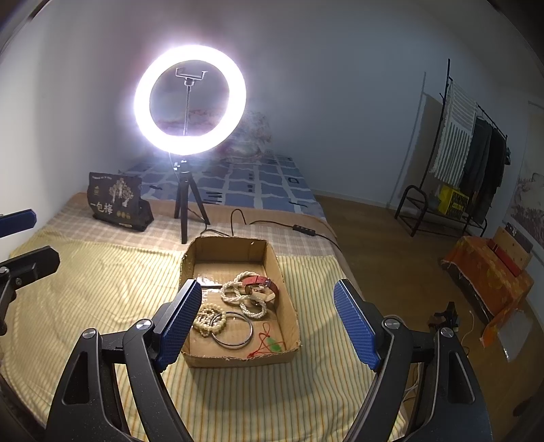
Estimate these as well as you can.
Q1. is the spot at x=430, y=127 nearer to camera compared to the spot at x=209, y=340
1. Yes 2. No
A1. 2.

Q2. Which of the spot at x=209, y=281 and the spot at x=429, y=224 is the camera farther from?
1. the spot at x=209, y=281 2. the spot at x=429, y=224
A2. 2.

Q3. camera to the spot at x=311, y=141 distance pls
1. 1.6 m 2. 2.7 m 3. 1.0 m
A3. 1.

Q4. Please report the distance between the lens and the spot at x=201, y=82.
1. 0.2 m 2. 0.1 m 3. 0.4 m
A4. 3.

Q5. How much distance separates the camera from the spot at x=425, y=141?
1. 1.6 m 2. 2.6 m 3. 0.6 m 4. 0.9 m
A5. 1.

Q6. how far apart the spot at x=209, y=281 and the spot at x=430, y=127
1. 2.4 m 2. 4.6 m
A6. 1.

Q7. Kindly provide the distance between the spot at x=429, y=224 and the spot at x=209, y=340.
1. 7.9 m 2. 4.3 m 3. 2.3 m 4. 1.3 m
A7. 3.

